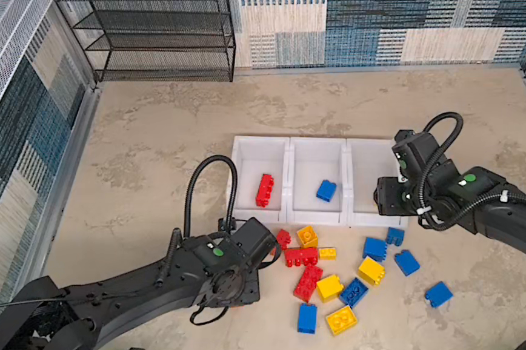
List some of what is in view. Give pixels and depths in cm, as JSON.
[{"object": "long red flat lego", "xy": [296, 257], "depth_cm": 87.8}, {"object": "blue lego brick", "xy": [394, 237], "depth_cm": 90.7}, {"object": "blue lego in bin", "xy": [326, 190], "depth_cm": 99.6}, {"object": "yellow lego brick studs", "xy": [308, 238], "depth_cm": 89.4}, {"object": "long red lego brick", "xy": [266, 181], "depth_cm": 99.3}, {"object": "yellow lego brick", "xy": [370, 269], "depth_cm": 86.6}]
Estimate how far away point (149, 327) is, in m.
0.829
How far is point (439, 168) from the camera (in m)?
0.666
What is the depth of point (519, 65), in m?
1.261
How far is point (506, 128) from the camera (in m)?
1.112
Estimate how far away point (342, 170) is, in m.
0.955
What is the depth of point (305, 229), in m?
0.905
